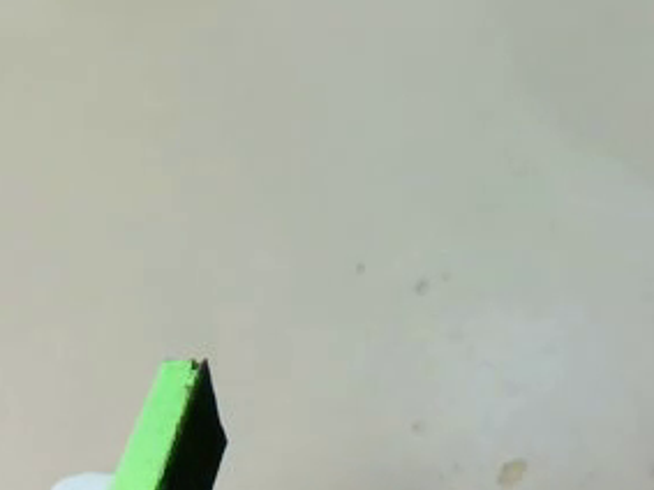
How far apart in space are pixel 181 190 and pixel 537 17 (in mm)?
173

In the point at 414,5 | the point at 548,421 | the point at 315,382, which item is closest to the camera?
the point at 548,421

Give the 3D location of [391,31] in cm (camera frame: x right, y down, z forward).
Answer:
(2.8, -9.4, 36.2)

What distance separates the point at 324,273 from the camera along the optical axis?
33.6 cm

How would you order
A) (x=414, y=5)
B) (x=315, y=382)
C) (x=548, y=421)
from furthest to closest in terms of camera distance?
1. (x=414, y=5)
2. (x=315, y=382)
3. (x=548, y=421)

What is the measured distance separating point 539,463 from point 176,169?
0.201 meters

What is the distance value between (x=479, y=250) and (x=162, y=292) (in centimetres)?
13.6

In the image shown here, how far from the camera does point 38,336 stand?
0.371 m

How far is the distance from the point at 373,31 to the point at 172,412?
27.3 cm

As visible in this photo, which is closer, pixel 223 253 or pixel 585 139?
pixel 585 139

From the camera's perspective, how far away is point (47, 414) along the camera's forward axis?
356 mm

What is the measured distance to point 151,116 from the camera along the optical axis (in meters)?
0.389

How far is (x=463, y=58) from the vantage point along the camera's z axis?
13.64 inches

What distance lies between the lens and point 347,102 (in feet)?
1.174

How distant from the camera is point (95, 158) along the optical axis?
392mm

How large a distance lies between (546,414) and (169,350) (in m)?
0.155

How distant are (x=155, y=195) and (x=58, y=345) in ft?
0.267

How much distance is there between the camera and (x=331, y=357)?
32.4 centimetres

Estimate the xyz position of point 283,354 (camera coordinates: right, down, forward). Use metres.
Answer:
(-0.018, 0.043, 0.331)

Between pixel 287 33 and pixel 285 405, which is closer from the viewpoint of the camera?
pixel 285 405

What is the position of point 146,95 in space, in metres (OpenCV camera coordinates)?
(-0.087, -0.070, 0.394)

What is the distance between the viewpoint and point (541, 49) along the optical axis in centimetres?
33.7

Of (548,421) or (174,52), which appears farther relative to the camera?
(174,52)
